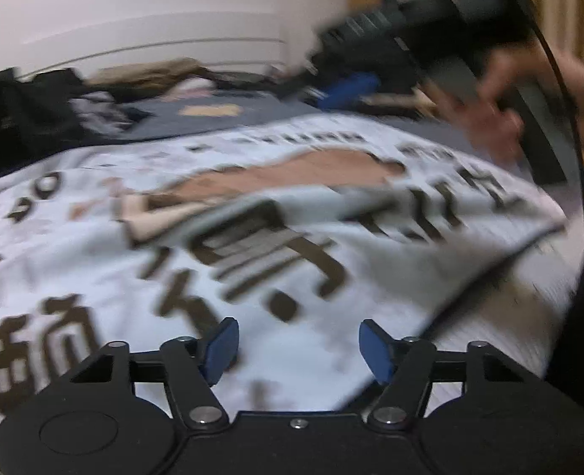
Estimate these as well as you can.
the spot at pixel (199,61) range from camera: 65.2 in.
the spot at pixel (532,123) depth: 5.9 in.
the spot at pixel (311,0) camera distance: 70.6 in.
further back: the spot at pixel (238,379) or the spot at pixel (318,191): The spot at pixel (318,191).
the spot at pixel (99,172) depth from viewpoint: 15.3 in.
